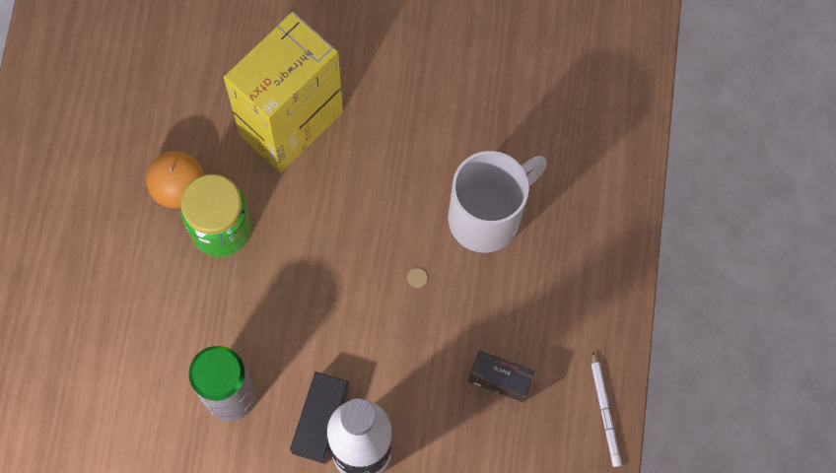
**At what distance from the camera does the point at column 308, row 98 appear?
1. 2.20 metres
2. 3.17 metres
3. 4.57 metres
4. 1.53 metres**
4.

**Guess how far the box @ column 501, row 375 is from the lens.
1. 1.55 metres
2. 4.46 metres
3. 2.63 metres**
1.

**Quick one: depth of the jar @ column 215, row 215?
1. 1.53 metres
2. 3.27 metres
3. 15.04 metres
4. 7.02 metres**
1.

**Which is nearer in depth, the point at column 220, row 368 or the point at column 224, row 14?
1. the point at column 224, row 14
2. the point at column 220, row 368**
2.

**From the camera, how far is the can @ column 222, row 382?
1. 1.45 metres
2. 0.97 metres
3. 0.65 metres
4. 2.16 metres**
1.

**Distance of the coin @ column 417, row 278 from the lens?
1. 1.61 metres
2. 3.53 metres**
1.

